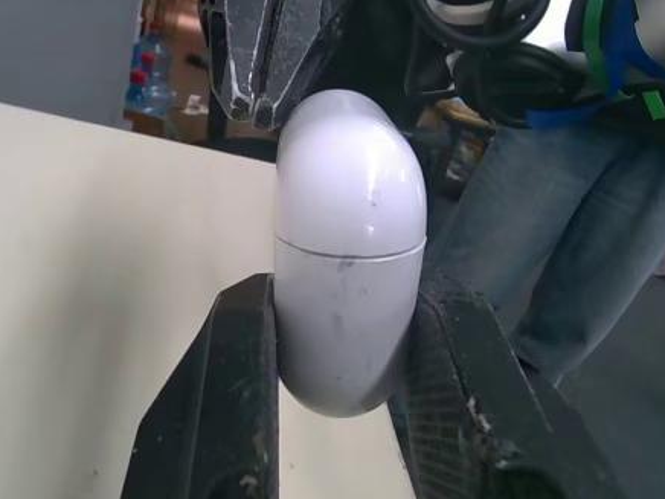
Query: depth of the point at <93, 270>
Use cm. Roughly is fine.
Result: 34 cm.
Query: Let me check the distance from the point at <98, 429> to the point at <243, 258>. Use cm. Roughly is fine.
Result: 18 cm.
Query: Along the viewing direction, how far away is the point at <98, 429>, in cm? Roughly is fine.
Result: 24 cm.
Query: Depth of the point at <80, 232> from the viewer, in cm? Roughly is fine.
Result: 37 cm.
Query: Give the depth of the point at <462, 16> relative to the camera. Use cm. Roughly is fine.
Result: 20 cm.
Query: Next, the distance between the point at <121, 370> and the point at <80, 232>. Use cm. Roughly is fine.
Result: 13 cm.
